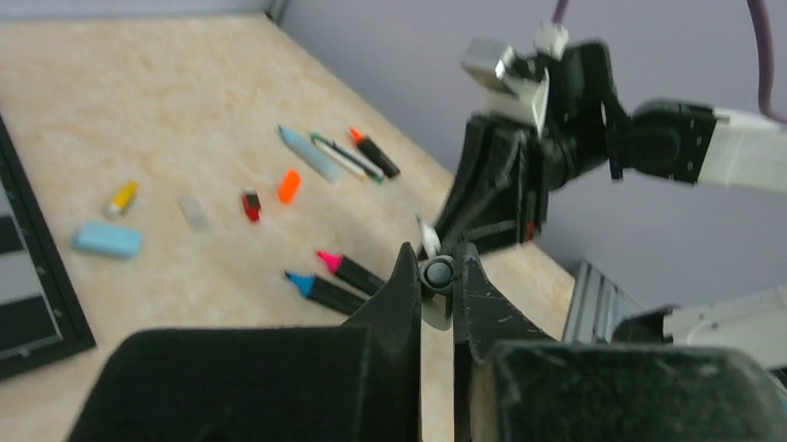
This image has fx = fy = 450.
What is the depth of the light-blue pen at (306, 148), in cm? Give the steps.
Actual span ~ 10.3 cm
Opposite edges: (279, 125), (339, 177)
Span in the image = sqrt((339 - 279)**2 + (177 - 125)**2) = 79 px
Depth = focal length * actual span / span in the image = 450 * 10.3 / 79 = 58.7 cm
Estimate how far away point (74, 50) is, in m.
0.483
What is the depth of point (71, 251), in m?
0.342
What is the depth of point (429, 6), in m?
0.725
